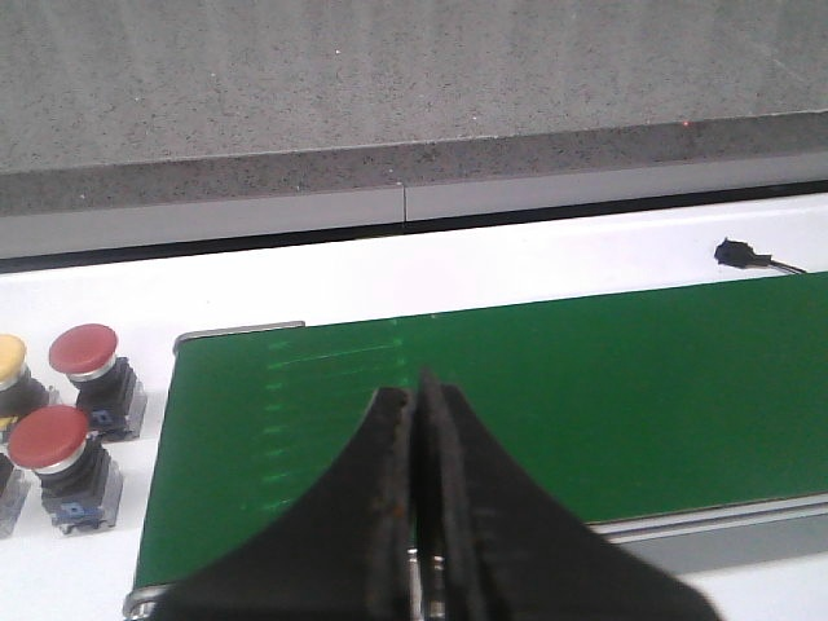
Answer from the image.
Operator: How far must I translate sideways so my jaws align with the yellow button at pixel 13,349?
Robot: About 23.3 cm left.
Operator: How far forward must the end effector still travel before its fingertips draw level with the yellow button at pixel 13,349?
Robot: About 24.9 cm, forward only.
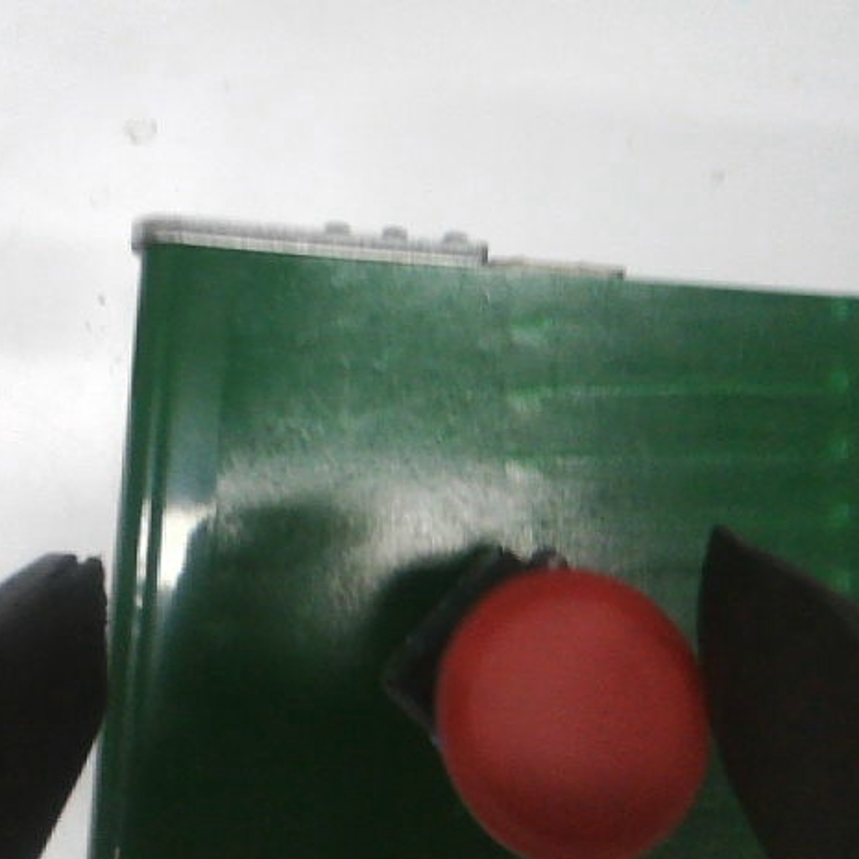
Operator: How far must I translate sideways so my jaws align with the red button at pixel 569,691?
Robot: About 2.1 cm right.
